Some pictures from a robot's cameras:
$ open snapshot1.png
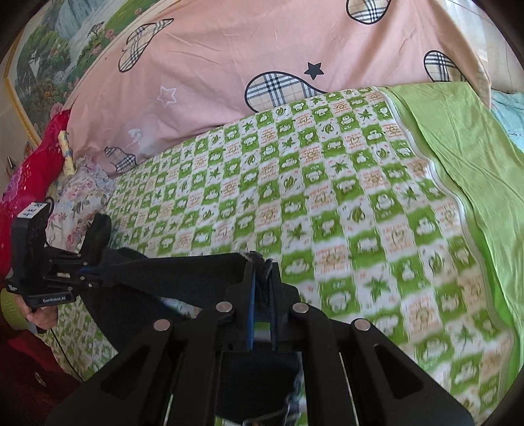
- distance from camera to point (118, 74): 349 millimeters
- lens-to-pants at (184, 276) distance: 163 millimeters
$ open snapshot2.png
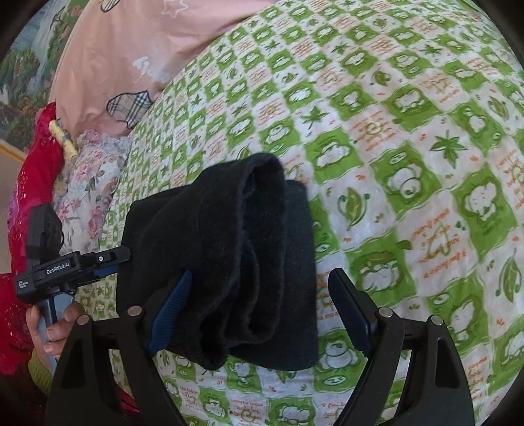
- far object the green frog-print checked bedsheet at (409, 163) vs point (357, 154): point (357, 154)
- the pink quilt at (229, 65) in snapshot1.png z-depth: 366 millimeters
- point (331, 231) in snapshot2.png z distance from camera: 132 millimeters
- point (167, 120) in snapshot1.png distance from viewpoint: 459 millimeters
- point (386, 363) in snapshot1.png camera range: 46 millimeters
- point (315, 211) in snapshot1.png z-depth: 268 millimeters
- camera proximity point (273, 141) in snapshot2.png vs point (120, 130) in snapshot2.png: point (273, 141) in snapshot2.png
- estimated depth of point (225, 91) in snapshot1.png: 412 millimeters
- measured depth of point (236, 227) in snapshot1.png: 322 millimeters
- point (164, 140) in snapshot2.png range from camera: 338 millimeters
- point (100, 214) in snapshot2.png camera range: 446 millimeters
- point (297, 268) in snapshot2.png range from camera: 125 millimeters
